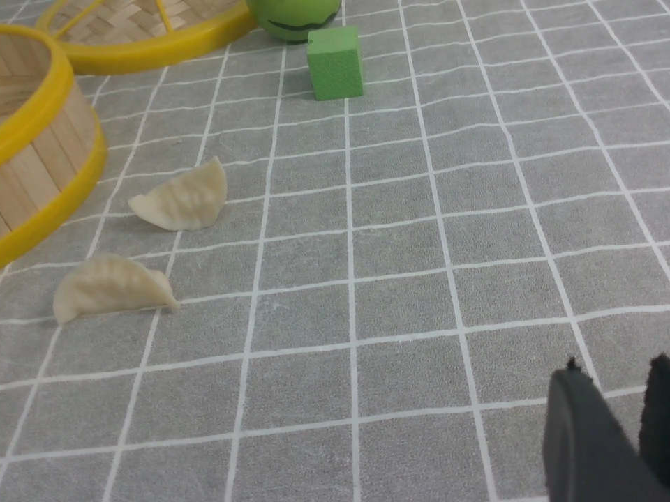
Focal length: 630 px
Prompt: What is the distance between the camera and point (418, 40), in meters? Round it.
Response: 0.49 meters.

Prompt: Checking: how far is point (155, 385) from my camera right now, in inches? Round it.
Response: 11 inches.

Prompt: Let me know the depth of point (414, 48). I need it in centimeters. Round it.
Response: 48 centimeters.

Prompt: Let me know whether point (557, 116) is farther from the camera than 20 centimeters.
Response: Yes.

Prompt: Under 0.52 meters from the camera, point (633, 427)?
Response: Yes.

